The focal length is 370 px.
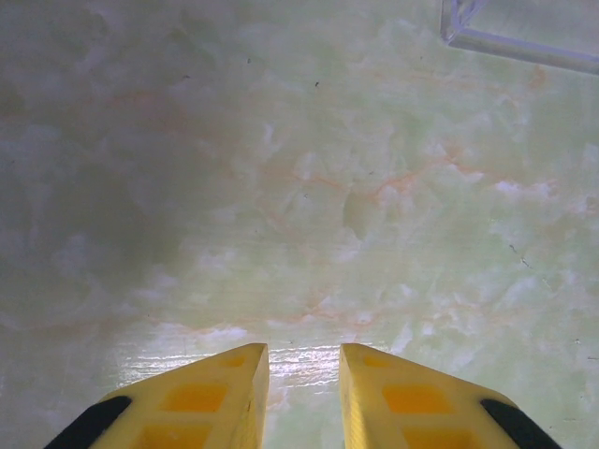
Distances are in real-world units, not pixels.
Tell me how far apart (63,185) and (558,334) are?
25.2 centimetres

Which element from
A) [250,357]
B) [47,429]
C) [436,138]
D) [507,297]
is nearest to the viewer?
[250,357]

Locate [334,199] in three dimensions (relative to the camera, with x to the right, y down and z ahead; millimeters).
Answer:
(15, -10, 157)

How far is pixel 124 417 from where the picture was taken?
5.9cm

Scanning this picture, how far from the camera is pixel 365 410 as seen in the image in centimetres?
6.2

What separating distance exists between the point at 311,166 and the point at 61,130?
0.091m

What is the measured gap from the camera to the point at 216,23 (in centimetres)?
13.7

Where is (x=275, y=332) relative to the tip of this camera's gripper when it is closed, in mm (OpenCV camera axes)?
(-11, 16, 60)

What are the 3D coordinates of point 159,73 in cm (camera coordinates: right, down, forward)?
(-5.1, -5.5, 13.2)

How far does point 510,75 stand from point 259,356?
179 mm

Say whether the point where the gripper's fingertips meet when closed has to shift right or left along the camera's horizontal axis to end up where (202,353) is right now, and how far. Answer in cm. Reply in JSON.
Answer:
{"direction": "left", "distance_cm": 4.0}

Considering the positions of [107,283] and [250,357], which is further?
[107,283]

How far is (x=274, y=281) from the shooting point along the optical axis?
153 millimetres

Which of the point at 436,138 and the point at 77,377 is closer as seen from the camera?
the point at 77,377

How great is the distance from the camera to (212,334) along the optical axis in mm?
147

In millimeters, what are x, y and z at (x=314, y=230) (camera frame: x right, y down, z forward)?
(6, 3, 156)

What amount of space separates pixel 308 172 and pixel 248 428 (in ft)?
0.343

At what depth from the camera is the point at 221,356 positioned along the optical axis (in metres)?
0.081

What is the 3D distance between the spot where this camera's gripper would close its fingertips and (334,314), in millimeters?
69

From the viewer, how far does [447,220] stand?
0.175 m

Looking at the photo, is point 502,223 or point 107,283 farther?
point 502,223

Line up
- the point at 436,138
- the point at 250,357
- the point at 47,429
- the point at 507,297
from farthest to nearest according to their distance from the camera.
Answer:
the point at 507,297, the point at 436,138, the point at 47,429, the point at 250,357

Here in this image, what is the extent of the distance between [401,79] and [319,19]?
0.044m

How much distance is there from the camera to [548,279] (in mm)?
198

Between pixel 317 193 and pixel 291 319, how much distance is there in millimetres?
55

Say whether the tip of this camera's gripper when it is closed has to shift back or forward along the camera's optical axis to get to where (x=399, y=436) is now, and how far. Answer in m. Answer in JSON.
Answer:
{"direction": "back", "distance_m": 0.041}

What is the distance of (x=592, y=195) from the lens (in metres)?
0.202
